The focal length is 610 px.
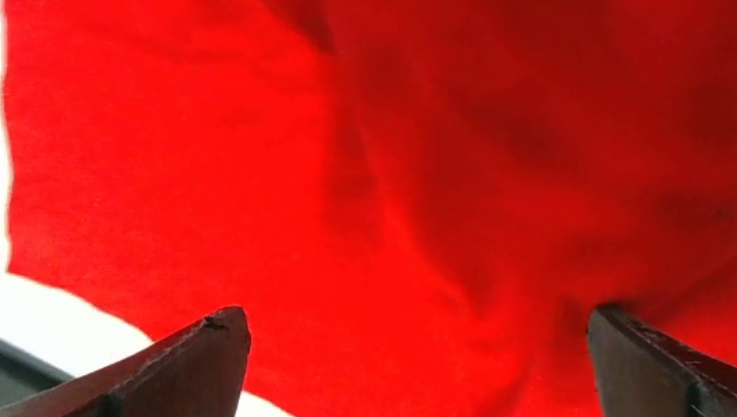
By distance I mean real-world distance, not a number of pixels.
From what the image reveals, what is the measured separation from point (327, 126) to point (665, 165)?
0.102 metres

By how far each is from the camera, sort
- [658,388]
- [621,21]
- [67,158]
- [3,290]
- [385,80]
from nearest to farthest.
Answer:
[658,388], [621,21], [385,80], [67,158], [3,290]

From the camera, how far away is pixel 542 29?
0.158 m

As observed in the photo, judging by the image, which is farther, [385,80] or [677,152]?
[385,80]

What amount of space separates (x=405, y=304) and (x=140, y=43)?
126 millimetres

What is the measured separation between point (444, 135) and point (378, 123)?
0.020m

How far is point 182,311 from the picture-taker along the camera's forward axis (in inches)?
10.08

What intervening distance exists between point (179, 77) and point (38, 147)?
3.14 inches

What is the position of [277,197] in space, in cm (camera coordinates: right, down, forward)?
(-3.1, -0.4, 21.5)

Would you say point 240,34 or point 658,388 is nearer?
point 658,388

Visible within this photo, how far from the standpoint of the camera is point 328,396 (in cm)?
24.0

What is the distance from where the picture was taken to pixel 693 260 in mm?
160

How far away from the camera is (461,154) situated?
175mm

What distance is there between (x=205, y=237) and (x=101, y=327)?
90 millimetres

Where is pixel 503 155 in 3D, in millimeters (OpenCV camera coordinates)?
(39, -15, 171)

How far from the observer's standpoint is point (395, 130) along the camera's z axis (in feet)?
0.589

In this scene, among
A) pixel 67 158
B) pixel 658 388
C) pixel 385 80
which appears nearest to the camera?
pixel 658 388

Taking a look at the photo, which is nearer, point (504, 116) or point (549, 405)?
point (504, 116)

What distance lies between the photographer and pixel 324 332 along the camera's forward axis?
0.750 feet

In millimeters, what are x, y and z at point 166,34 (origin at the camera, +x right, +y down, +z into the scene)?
(-66, -57, 209)

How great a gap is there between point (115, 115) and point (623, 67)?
17.6 cm

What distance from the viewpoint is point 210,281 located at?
0.243m

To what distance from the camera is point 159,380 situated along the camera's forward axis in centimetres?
10.2
